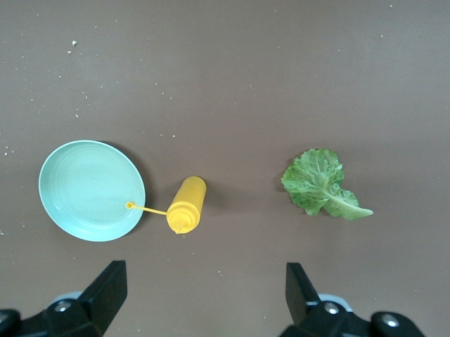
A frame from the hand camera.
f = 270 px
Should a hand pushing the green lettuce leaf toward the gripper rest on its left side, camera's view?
no

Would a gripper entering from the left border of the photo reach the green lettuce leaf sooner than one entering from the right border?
no

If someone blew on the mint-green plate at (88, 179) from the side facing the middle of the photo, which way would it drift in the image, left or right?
left

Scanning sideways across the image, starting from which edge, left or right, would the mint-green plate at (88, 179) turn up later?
right

